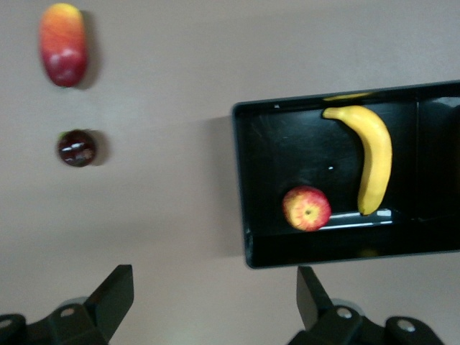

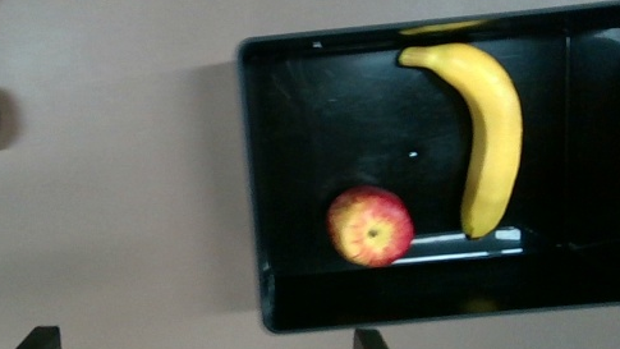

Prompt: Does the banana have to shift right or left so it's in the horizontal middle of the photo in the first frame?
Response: Left

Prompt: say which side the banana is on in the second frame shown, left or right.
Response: Right

